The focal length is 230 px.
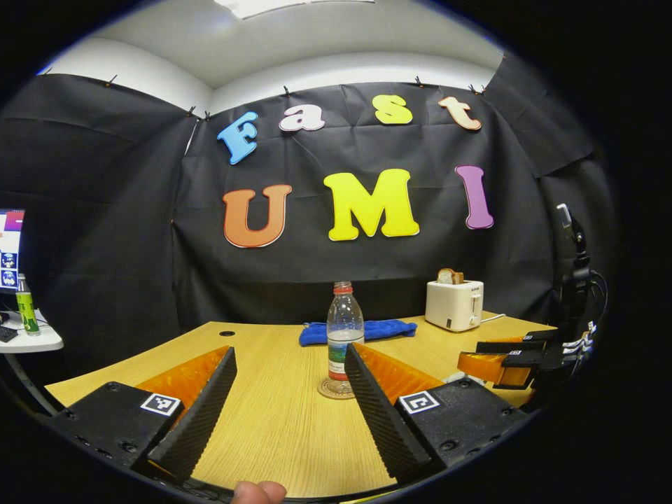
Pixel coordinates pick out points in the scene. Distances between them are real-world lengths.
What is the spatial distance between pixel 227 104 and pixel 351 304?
5.028 feet

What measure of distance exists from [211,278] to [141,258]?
0.305 m

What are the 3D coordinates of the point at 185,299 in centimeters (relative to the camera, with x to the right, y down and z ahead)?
(-60.7, 22.3, 74.8)

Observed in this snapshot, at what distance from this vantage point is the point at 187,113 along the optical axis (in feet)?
2.858

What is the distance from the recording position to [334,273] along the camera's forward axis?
0.733 m

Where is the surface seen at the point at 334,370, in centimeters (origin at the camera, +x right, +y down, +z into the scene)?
(0.6, 19.9, 29.1)

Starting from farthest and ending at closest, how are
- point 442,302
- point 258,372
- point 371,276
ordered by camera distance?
point 371,276 → point 442,302 → point 258,372

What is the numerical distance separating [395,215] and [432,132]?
0.528 meters

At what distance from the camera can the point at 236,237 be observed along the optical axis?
0.775 meters

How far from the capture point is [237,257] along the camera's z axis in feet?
2.493

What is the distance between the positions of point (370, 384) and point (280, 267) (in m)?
0.683

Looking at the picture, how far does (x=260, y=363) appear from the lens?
1.294ft

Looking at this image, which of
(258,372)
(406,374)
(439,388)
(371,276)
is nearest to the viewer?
(439,388)

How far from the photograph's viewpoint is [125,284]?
53.0 centimetres

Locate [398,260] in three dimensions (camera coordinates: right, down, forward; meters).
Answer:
(0.213, 0.032, 0.737)

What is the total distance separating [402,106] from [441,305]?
3.274 feet

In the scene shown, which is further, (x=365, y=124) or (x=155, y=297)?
(x=365, y=124)

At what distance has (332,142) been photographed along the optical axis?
82.0 centimetres

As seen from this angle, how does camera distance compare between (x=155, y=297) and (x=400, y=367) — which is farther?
(x=155, y=297)

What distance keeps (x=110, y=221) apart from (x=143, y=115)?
2.180ft

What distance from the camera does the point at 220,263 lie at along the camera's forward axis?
75.9 centimetres

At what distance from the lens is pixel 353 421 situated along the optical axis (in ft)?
0.712

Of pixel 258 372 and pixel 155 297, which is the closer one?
pixel 258 372
